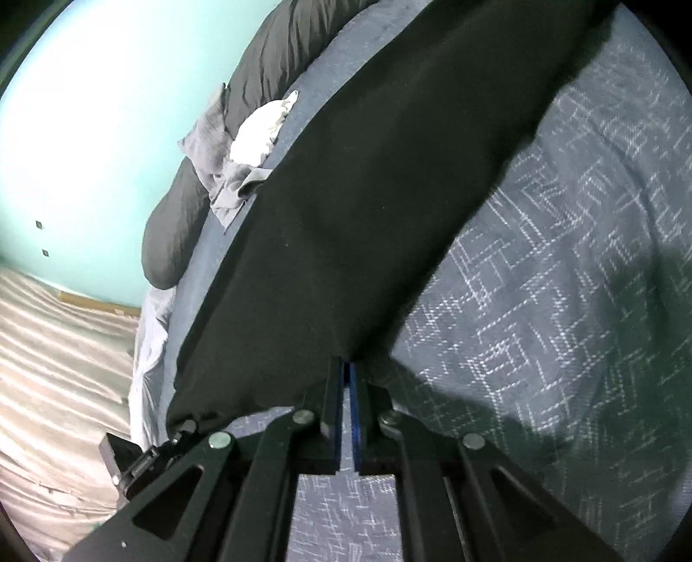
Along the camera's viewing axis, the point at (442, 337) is one hundred eight millimetres out.
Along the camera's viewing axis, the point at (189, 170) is seven hundred twenty-one millimetres out.
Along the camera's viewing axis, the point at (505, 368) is eighty-five millimetres out.
